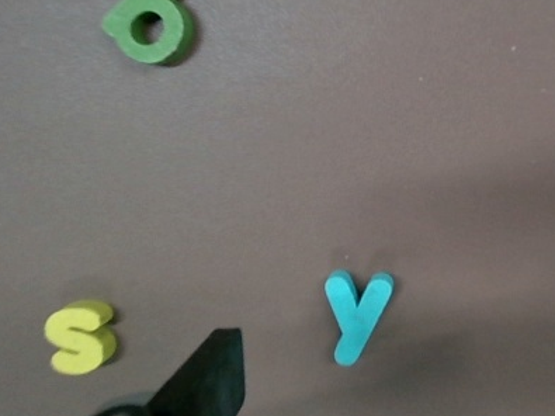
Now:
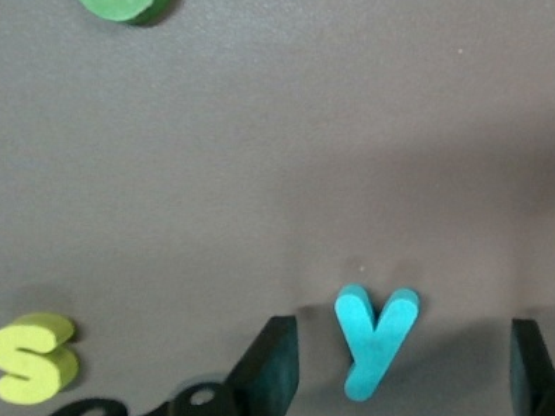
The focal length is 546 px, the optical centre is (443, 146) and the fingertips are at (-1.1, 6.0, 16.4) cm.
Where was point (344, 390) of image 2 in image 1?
[334, 355]
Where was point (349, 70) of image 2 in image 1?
[332, 97]
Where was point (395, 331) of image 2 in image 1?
[374, 307]
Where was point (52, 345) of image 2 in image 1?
[97, 324]
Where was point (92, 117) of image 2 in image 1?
[128, 139]
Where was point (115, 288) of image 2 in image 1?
[147, 278]
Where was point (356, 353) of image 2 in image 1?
[342, 325]
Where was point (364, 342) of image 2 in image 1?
[349, 316]
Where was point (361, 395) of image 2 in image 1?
[348, 361]
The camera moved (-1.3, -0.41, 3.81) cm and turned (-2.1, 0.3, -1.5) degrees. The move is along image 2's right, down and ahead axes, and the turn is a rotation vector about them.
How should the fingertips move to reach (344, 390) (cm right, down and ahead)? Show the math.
In image 1: (334, 355)
Lens distortion: small
With the camera's turn undone = (334, 355) rotated by (2.1, -0.3, 1.5) degrees = (327, 330)
Parallax in y = 330 - 390 = -60 px
Pixels from centre = 330 - 146 = 184 px
Depth = (focal length * move down - pixels from centre * move ahead) / parallax = (546 * (-0.41) - 184 * 3.81) / (-60) = (-223.86 - 701.04) / (-60) = -924.9 / (-60) = 15.4 cm
Right of the camera = (x - centre x) * depth / focal length = (344 - 443) * 15.4 / 546 = -2.8 cm
Down from the camera = (y - centre y) * depth / focal length = (390 - 146) * 15.4 / 546 = 6.9 cm
From the fingertips = (right, down, depth) - fingertips = (-2.8, 6.9, 15.4) - (-1.1, 6.0, 16.4) = (-1.7, 0.9, -1.0) cm
Would closing now pinch that exact spot? yes
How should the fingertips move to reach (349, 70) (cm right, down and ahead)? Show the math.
In image 1: (332, 97)
Lens distortion: small
With the camera's turn undone = (332, 97) rotated by (2.1, -0.3, 1.5) degrees = (330, 74)
Parallax in x = 330 - 349 = -19 px
Pixels from centre = 330 - 443 = -113 px
Depth = (focal length * move right - pixels from centre * move ahead) / parallax = (546 * (-1.3) - (-113) * 3.81) / (-19) = (-709.8 - (-430.53)) / (-19) = -279.27 / (-19) = 14.7 cm
Right of the camera = (x - centre x) * depth / focal length = (349 - 443) * 14.7 / 546 = -2.5 cm
Down from the camera = (y - centre y) * depth / focal length = (70 - 146) * 14.7 / 546 = -2.0 cm
From the fingertips = (right, down, depth) - fingertips = (-2.5, -2.0, 14.7) - (-1.1, 6.0, 16.4) = (-1.4, -8.0, -1.7) cm
Would closing now pinch that exact spot? no
